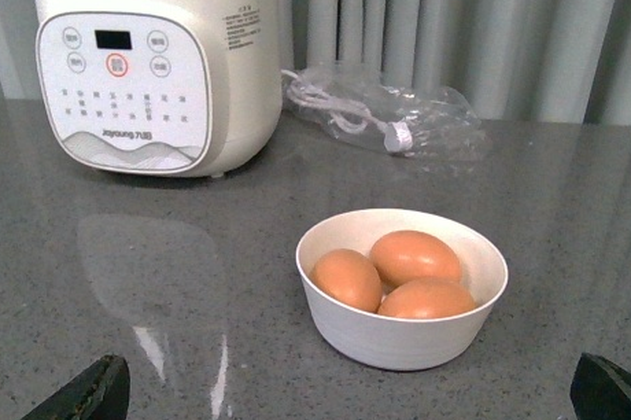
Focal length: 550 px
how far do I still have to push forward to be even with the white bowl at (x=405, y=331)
The white bowl at (x=405, y=331): 0.138 metres.
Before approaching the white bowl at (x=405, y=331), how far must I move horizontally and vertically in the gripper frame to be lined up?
Move the gripper 0.045 metres right and 0.101 metres down.
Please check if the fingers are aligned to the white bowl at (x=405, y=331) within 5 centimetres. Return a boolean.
false
